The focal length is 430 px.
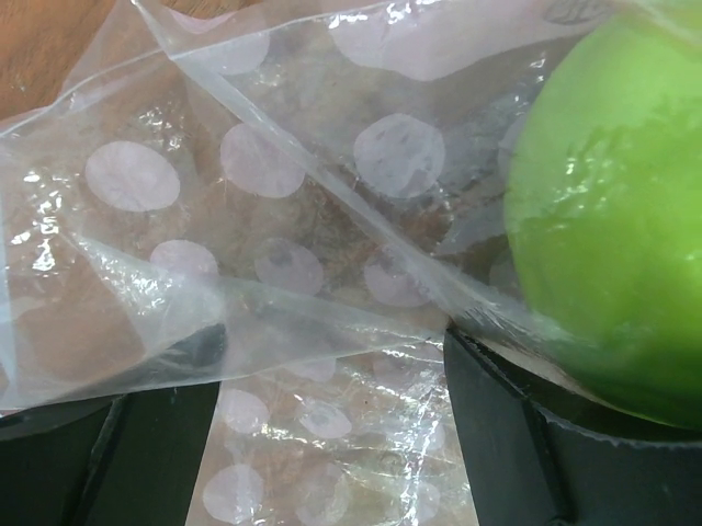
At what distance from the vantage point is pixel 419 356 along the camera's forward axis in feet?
0.516

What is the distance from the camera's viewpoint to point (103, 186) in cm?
14.5

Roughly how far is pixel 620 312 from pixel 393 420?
0.328 feet

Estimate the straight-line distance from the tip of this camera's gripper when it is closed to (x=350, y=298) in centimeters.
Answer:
1.4

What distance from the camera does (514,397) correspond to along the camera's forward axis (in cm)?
8.7

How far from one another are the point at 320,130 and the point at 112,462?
0.097 m

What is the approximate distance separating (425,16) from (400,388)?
12.4 centimetres

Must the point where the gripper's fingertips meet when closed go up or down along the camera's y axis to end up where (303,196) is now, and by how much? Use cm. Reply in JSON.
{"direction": "up", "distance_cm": 4.7}

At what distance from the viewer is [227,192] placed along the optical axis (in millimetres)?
140

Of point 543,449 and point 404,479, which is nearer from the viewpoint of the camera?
point 543,449

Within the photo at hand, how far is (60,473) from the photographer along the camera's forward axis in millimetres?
64

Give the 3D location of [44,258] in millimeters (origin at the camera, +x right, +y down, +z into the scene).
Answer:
(-119, -3, 160)

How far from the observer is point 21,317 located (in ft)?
0.572

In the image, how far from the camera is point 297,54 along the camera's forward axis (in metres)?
0.118

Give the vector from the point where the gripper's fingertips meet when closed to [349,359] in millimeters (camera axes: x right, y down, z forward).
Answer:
(5, 11, 15)

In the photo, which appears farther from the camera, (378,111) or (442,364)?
(442,364)

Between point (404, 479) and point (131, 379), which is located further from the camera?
point (404, 479)

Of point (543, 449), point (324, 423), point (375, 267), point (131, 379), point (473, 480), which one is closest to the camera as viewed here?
point (543, 449)

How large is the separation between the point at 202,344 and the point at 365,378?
67 millimetres

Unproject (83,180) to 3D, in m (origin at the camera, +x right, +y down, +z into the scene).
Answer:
(-0.094, -0.030, 0.145)

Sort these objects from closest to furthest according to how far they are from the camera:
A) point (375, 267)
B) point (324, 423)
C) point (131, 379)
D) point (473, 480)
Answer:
point (131, 379) → point (473, 480) → point (375, 267) → point (324, 423)

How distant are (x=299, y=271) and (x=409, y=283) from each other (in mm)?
38

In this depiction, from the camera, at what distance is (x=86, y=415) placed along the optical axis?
74mm

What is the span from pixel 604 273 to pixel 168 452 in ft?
0.367

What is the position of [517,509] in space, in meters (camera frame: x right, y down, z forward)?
(0.032, 0.048, 0.084)

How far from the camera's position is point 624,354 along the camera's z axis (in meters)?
0.101

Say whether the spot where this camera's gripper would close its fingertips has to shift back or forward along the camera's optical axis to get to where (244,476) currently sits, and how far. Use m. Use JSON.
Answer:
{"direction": "forward", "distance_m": 0.043}
